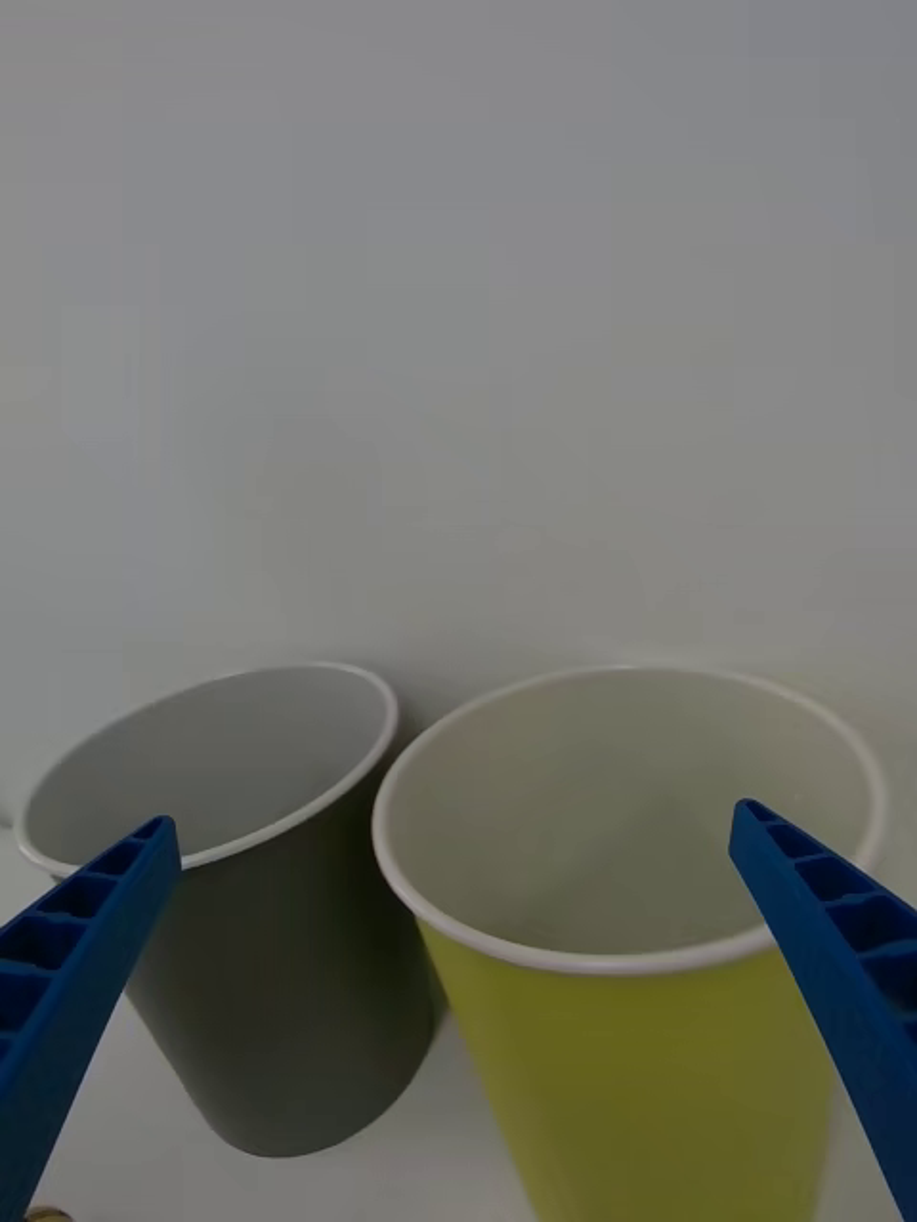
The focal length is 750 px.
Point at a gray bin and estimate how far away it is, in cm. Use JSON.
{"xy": [268, 955], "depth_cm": 35.6}
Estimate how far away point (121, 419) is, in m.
0.537
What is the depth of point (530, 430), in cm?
40.1
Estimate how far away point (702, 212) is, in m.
0.330
